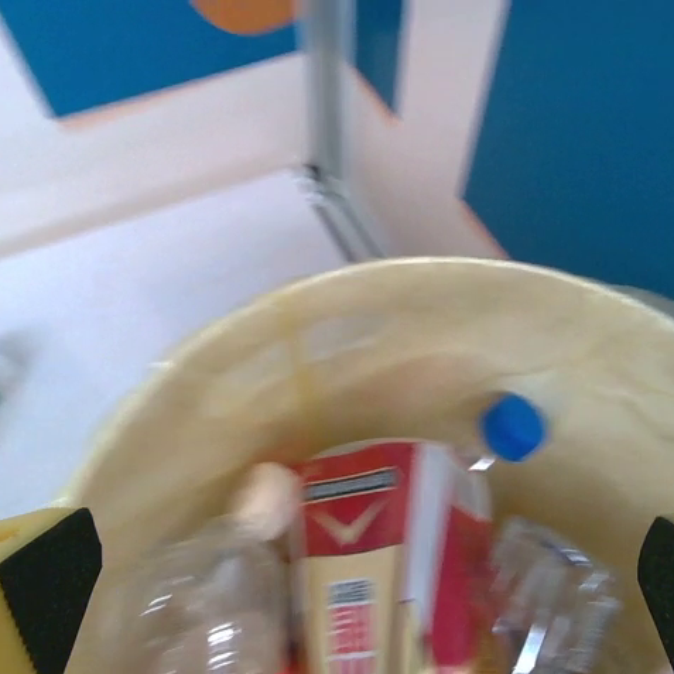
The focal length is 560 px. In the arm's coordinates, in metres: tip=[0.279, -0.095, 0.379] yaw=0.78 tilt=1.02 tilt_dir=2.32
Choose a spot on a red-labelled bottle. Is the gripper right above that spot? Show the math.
Red-labelled bottle: pixel (372, 565)
Going straight down, the gripper lands at: (355, 603)
Error right in the picture ≈ 0.006 m
Error up in the picture ≈ 0.011 m
Picture right, in the arm's axes = (cos(yaw), sin(yaw)) = (cos(0.78), sin(0.78)) = (0.711, 0.703)
Picture up, in the arm's axes = (-sin(yaw), cos(yaw)) = (-0.703, 0.711)
Move = error right * picture right + error up * picture up = 0.006 * (0.711, 0.703) + 0.011 * (-0.703, 0.711) = (-0.003, 0.012) m
New position = tip + move = (0.279, -0.095) + (-0.003, 0.012) = (0.276, -0.083) m
Distance to move = sqrt((-0.003)^2 + 0.012^2) = 0.012 m
Lined up (within 0.02 m)? 0.012 < 0.02, so yes
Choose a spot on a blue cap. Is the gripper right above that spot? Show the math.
Blue cap: pixel (512, 426)
Going straight down, the gripper lands at: (355, 603)
Error right in the picture ≈ 0.077 m
Error up in the picture ≈ 0.085 m
Picture right, in the arm's axes = (cos(yaw), sin(yaw)) = (cos(0.78), sin(0.78)) = (0.711, 0.703)
Picture up, in the arm's axes = (-sin(yaw), cos(yaw)) = (-0.703, 0.711)
Move = error right * picture right + error up * picture up = 0.077 * (0.711, 0.703) + 0.085 * (-0.703, 0.711) = (-0.005, 0.115) m
New position = tip + move = (0.279, -0.095) + (-0.005, 0.115) = (0.274, 0.020) m
Distance to move = sqrt((-0.005)^2 + 0.115^2) = 0.115 m
Lined up (within 0.02 m)? 0.115 >= 0.02, so no
